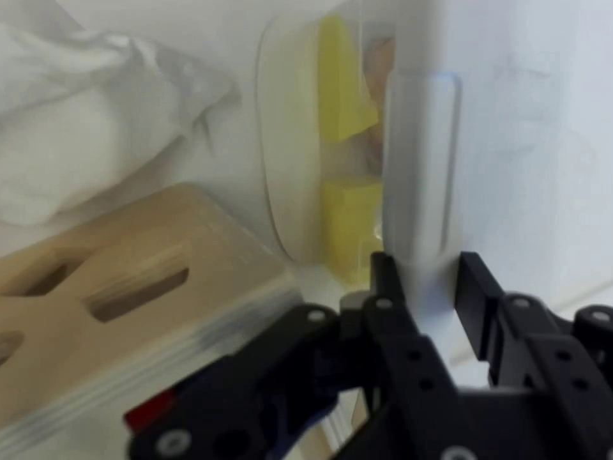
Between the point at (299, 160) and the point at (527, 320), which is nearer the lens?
Should be the point at (527, 320).
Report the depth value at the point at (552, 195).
It's roughly 19.4 cm from the lens.
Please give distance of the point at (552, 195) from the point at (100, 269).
About 18.5 cm, straight-line.
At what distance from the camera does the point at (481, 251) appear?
Roughly 18.2 cm.
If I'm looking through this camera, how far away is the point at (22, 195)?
The point at (22, 195) sits about 17.2 cm away.
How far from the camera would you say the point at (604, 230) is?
Approximately 22.8 cm.
